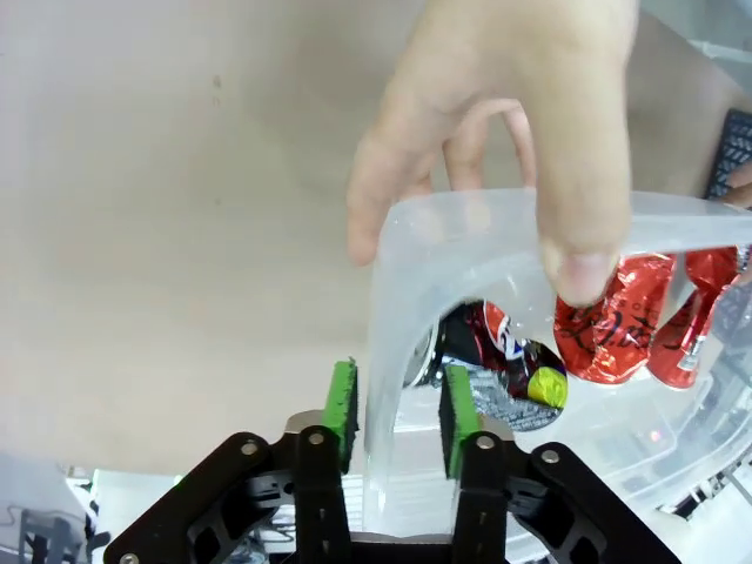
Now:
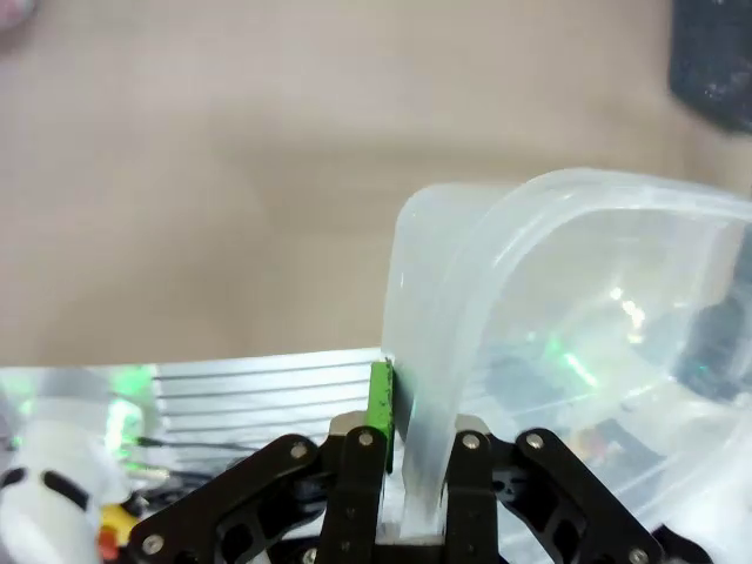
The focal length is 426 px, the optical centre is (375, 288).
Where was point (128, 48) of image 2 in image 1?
[223, 301]
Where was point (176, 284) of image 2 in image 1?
hidden
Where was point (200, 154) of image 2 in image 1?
[281, 376]
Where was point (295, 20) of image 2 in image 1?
[363, 290]
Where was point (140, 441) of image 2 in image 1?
hidden
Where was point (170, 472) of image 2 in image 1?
hidden
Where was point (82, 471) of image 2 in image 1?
hidden
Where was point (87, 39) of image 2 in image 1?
[184, 287]
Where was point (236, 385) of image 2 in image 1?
hidden
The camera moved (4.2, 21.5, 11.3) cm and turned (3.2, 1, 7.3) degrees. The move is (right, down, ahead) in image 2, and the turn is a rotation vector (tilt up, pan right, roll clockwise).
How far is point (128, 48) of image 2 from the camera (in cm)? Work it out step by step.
In image 1: (223, 301)
Lens distortion: too large to triangulate
Depth ≈ 22.9 cm
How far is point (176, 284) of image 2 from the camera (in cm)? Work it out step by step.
In image 1: hidden, so can't triangulate
Depth ≈ 31.2 cm
